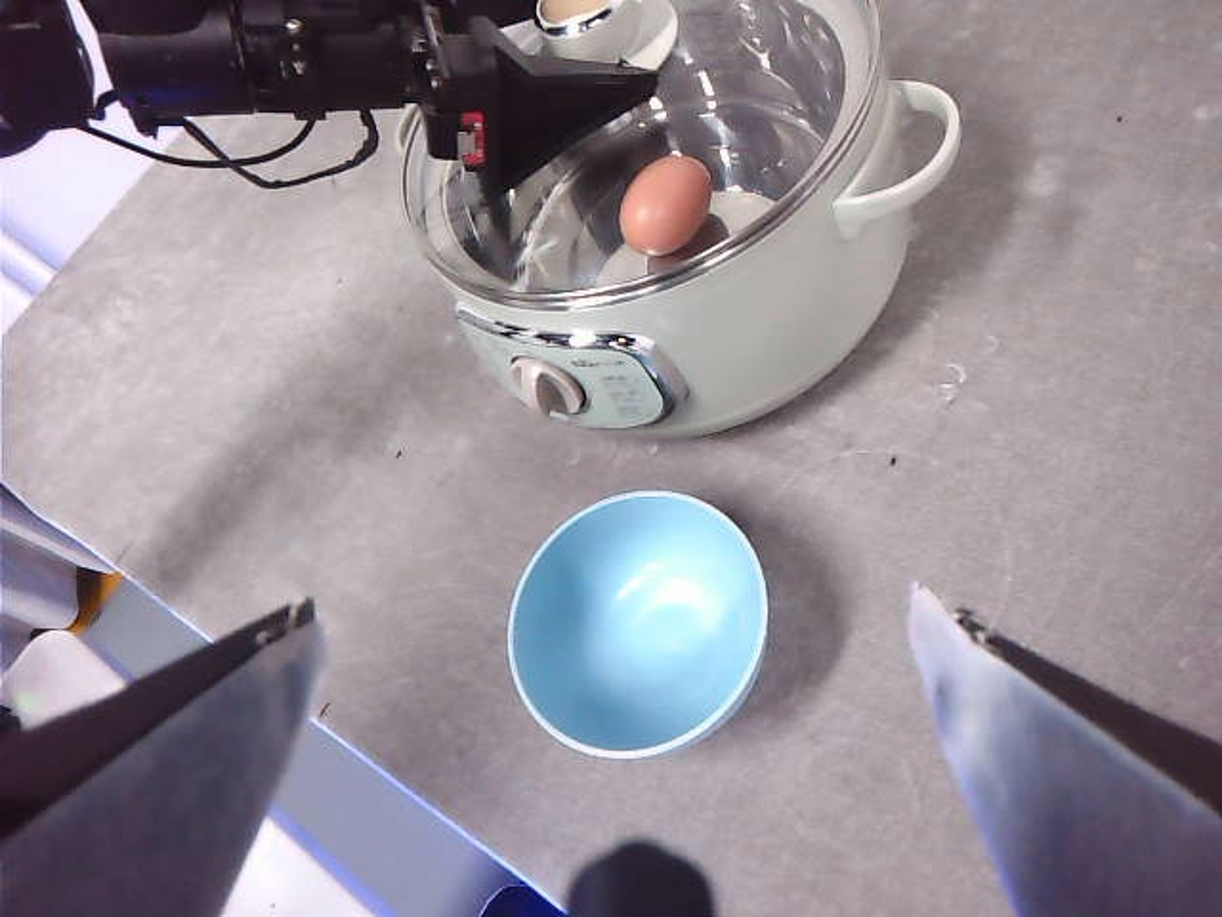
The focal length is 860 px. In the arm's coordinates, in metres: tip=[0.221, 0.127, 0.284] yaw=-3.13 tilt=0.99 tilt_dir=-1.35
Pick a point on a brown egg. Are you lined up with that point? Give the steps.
Brown egg: pixel (663, 209)
Going straight down, the gripper lands at: (822, 877)
Error right in the picture ≈ -0.035 m
Error up in the picture ≈ 0.301 m
Picture right, in the arm's axes = (cos(yaw), sin(yaw)) = (cos(-3.13), sin(-3.13)) = (-1.000, -0.012)
Picture up, in the arm's axes = (-sin(yaw), cos(yaw)) = (0.012, -1.000)
Move = error right × picture right + error up × picture up = -0.035 × (-1.000, -0.012) + 0.301 × (0.012, -1.000) = (0.039, -0.301) m
Target = tip + move = (0.221, 0.127) + (0.039, -0.301) = (0.260, -0.174) m
Distance to move = √(0.039² + (-0.301)²) = 0.304 m
Lined up (within 0.02 m)? 0.304 ≥ 0.02, so no
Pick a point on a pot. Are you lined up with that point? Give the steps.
Pot: pixel (690, 342)
Going straight down, the gripper lands at: (822, 877)
Error right in the picture ≈ -0.022 m
Error up in the picture ≈ 0.199 m
Picture right, in the arm's axes = (cos(yaw), sin(yaw)) = (cos(-3.13), sin(-3.13)) = (-1.000, -0.012)
Picture up, in the arm's axes = (-sin(yaw), cos(yaw)) = (0.012, -1.000)
Move = error right × picture right + error up × picture up = -0.022 × (-1.000, -0.012) + 0.199 × (0.012, -1.000) = (0.024, -0.199) m
Target = tip + move = (0.221, 0.127) + (0.024, -0.199) = (0.245, -0.072) m
Distance to move = √(0.024² + (-0.199)²) = 0.200 m
Lined up (within 0.02 m)? 0.200 ≥ 0.02, so no
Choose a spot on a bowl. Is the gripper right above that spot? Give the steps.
Bowl: pixel (638, 619)
Going straight down, the gripper lands at: (822, 877)
Error right in the picture ≈ -0.074 m
Error up in the picture ≈ 0.114 m
Picture right, in the arm's axes = (cos(yaw), sin(yaw)) = (cos(-3.13), sin(-3.13)) = (-1.000, -0.012)
Picture up, in the arm's axes = (-sin(yaw), cos(yaw)) = (0.012, -1.000)
Move = error right × picture right + error up × picture up = -0.074 × (-1.000, -0.012) + 0.114 × (0.012, -1.000) = (0.075, -0.113) m
Target = tip + move = (0.221, 0.127) + (0.075, -0.113) = (0.296, 0.014) m
Distance to move = √(0.075² + (-0.113)²) = 0.136 m
Lined up (within 0.02 m)? 0.136 ≥ 0.02, so no
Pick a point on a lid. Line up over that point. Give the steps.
Lid: pixel (766, 81)
Going straight down, the gripper lands at: (822, 877)
Error right in the picture ≈ 0.026 m, after correcting for the viewing angle (in raw pixels, the point is left of the landing spot)
Error up in the picture ≈ 0.384 m
Picture right, in the arm's axes = (cos(yaw), sin(yaw)) = (cos(-3.13), sin(-3.13)) = (-1.000, -0.012)
Picture up, in the arm's axes = (-sin(yaw), cos(yaw)) = (0.012, -1.000)
Move = error right × picture right + error up × picture up = 0.026 × (-1.000, -0.012) + 0.384 × (0.012, -1.000) = (-0.021, -0.384) m
Target = tip + move = (0.221, 0.127) + (-0.021, -0.384) = (0.200, -0.257) m
Distance to move = √((-0.021)² + (-0.384)²) = 0.385 m
Lined up already (within 0.02 m)? 0.385 ≥ 0.02, so no
